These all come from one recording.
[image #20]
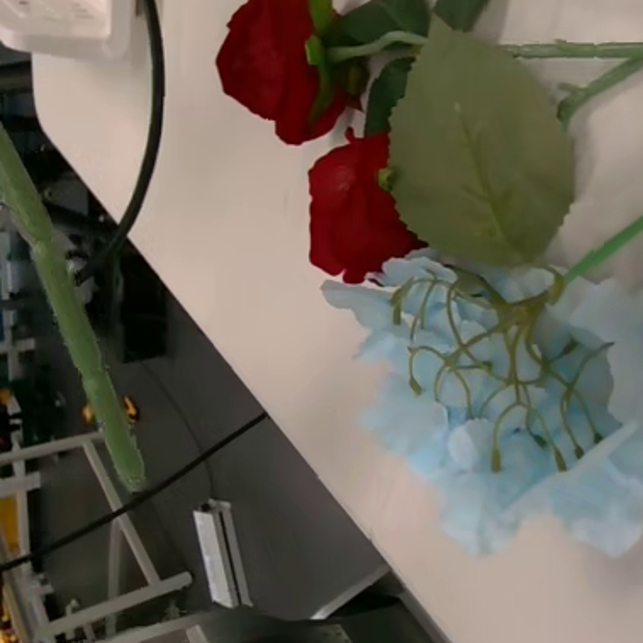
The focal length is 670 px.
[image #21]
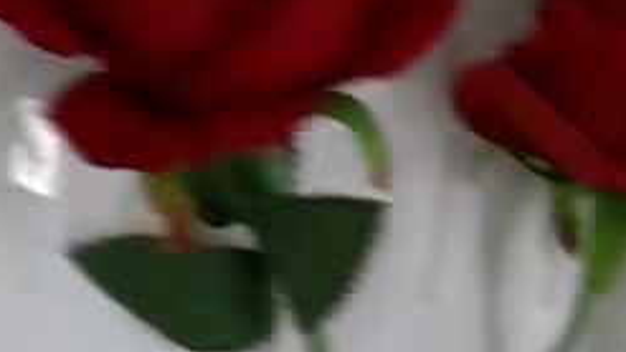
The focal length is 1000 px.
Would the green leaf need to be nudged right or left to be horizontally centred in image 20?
left

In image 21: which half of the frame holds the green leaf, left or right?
left

